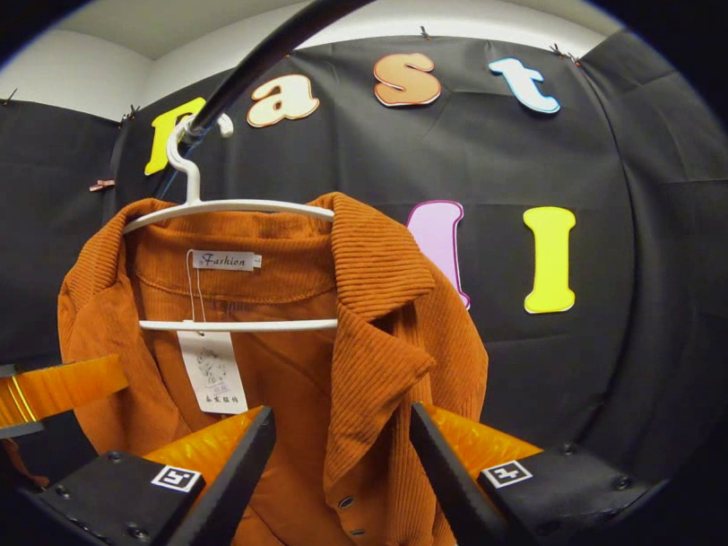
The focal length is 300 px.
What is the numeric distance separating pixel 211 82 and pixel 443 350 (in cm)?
114.2

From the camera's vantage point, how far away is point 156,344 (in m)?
0.176

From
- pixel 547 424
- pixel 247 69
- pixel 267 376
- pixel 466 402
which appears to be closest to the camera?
pixel 247 69

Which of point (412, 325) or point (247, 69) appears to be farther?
point (412, 325)

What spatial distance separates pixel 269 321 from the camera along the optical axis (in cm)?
20.1

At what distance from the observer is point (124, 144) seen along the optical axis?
71.0 centimetres

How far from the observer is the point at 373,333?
158 mm

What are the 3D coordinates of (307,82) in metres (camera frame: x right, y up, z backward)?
(-0.149, 0.645, -0.660)

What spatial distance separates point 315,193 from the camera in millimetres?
661

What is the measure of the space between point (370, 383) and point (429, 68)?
2.944 ft

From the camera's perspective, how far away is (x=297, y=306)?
0.665ft

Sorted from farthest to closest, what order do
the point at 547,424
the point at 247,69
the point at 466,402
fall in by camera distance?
1. the point at 547,424
2. the point at 466,402
3. the point at 247,69

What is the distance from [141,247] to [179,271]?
4.1 centimetres

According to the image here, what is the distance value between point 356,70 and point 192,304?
851mm

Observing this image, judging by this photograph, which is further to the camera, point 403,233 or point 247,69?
point 403,233

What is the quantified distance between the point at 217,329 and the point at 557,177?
78.6 centimetres

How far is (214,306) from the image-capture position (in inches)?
7.59

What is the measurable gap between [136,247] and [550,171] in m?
0.814

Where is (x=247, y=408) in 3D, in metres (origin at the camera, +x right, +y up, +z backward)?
(-0.094, -0.127, -0.196)

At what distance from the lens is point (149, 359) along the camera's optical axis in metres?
0.165

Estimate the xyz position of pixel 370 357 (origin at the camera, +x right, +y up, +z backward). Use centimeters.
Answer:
(0.4, -5.4, -15.6)

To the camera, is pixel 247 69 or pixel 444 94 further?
pixel 444 94

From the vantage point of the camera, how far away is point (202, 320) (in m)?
0.190
